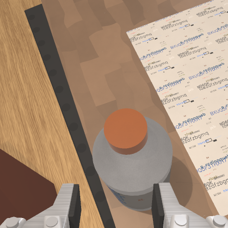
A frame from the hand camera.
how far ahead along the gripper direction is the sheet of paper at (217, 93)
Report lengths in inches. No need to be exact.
9
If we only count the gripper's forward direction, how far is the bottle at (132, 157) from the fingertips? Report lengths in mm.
61
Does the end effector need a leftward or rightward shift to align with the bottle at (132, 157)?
right
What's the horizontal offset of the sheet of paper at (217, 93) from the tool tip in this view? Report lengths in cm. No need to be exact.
right: 14
